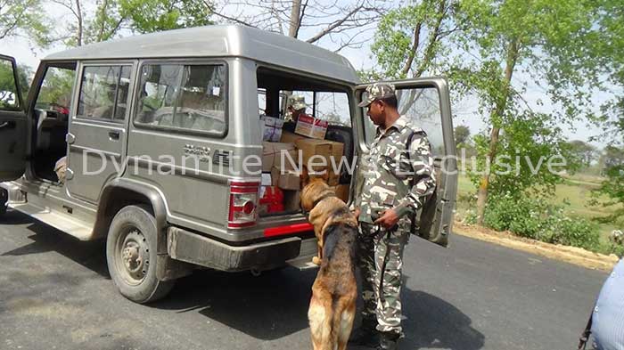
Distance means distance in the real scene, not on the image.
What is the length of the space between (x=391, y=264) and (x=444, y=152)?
3.28ft

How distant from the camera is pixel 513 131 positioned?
331 inches

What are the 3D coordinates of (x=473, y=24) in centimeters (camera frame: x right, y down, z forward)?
(347, -323, 894)

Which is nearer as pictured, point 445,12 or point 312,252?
point 312,252

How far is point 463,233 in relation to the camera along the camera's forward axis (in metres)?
8.21

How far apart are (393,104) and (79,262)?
12.2 ft

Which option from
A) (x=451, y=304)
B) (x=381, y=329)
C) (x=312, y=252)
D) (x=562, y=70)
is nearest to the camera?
(x=381, y=329)

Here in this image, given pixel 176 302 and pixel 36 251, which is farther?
pixel 36 251

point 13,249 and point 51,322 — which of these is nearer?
point 51,322

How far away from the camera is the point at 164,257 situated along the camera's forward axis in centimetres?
332

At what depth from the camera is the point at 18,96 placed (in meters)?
5.02

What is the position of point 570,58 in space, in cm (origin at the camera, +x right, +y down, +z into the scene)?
(514, -232, 830)

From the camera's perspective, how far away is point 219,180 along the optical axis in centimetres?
301

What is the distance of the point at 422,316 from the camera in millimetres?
3914

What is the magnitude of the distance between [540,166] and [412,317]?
6.41m

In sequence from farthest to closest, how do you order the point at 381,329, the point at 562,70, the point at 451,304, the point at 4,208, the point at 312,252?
the point at 562,70
the point at 4,208
the point at 451,304
the point at 312,252
the point at 381,329

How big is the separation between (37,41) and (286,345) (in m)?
19.5

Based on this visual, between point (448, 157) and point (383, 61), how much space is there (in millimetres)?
6942

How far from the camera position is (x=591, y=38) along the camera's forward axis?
7.96 metres

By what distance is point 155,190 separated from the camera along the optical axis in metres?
3.42

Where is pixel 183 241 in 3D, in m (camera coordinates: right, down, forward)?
(-0.98, 0.51, 3.16)

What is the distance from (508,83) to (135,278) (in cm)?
803

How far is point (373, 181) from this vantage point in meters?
3.12
